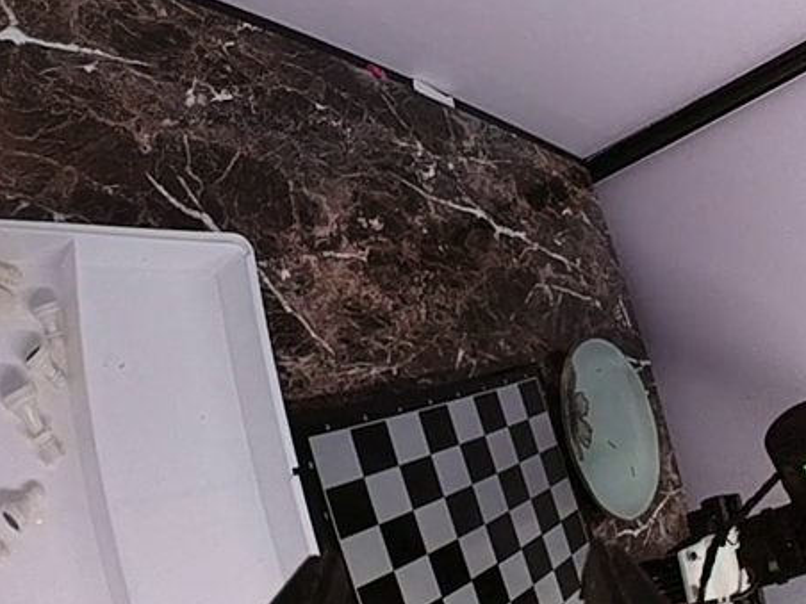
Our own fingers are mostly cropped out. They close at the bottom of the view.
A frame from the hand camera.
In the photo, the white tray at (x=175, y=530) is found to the left of the gripper.
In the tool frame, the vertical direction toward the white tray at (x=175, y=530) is down.
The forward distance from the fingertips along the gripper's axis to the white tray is 129 millimeters.
